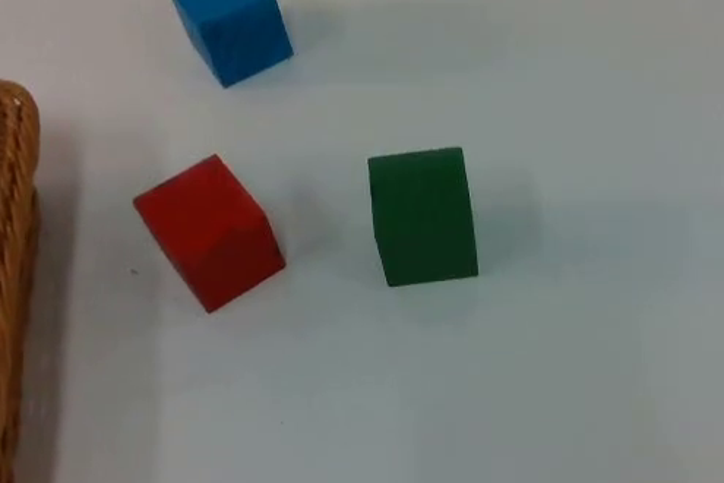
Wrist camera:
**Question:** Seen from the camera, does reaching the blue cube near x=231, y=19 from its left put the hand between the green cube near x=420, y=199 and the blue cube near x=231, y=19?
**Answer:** No.

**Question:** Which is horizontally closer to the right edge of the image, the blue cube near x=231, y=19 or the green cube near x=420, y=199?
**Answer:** The green cube.

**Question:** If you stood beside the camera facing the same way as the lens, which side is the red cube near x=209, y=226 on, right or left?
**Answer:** Left.

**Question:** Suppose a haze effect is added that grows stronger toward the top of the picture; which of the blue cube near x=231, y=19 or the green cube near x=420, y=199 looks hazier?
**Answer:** The blue cube.

